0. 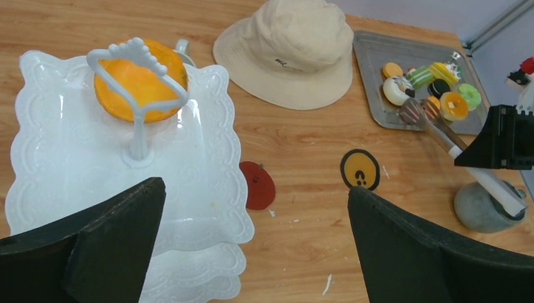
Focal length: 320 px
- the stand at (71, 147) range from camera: 20.4 cm.
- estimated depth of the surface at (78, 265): 7.7 cm.
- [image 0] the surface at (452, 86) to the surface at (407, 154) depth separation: 12.9 cm.
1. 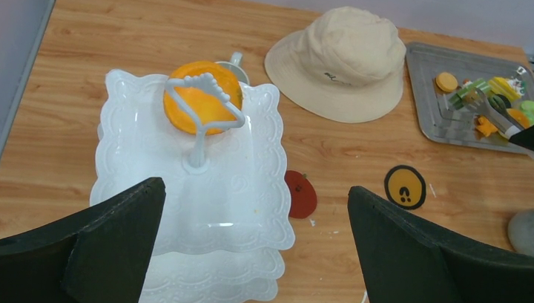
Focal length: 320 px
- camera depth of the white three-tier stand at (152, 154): 24.5 cm.
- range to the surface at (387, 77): 57.4 cm.
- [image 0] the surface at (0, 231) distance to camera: 38.4 cm.
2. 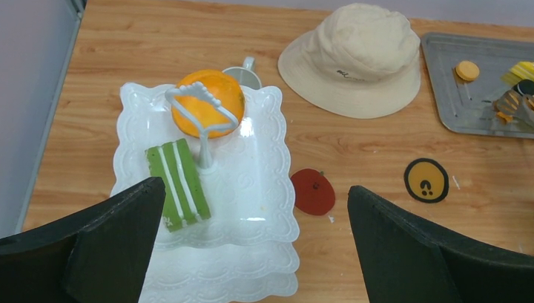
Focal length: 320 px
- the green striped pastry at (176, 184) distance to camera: 23.7 cm.
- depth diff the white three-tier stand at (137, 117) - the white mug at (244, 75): -25.7 cm.
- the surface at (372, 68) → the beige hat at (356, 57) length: 3.4 cm.
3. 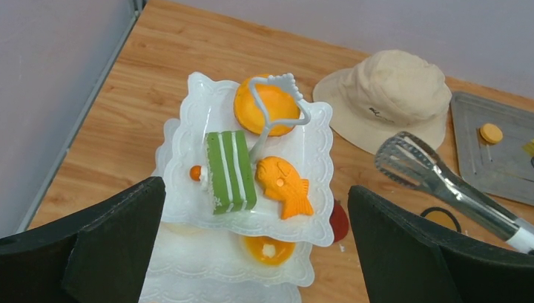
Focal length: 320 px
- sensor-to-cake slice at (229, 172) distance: 25.3 cm.
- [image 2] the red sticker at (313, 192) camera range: 54.9 cm.
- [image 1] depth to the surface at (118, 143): 23.7 cm.
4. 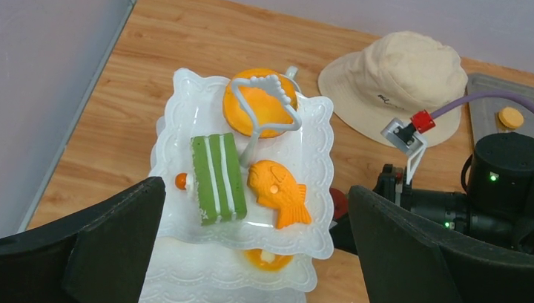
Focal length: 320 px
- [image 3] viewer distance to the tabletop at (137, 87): 60.2 cm.
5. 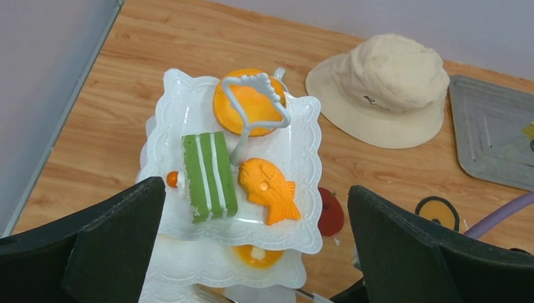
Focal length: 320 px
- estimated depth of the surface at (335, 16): 70.2 cm.
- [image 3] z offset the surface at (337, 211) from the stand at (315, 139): 25.2 cm.
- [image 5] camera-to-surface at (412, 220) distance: 9.9 cm.
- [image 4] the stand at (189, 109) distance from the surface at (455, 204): 28.8 cm.
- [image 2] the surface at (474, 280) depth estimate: 6.4 cm.
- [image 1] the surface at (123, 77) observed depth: 25.4 cm.
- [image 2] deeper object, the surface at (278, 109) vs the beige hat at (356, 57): The beige hat at (356, 57).
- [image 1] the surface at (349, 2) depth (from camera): 70.3 cm.
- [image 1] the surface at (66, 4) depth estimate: 58.5 cm.
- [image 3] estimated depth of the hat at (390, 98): 57.6 cm.
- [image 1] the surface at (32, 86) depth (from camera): 51.0 cm.
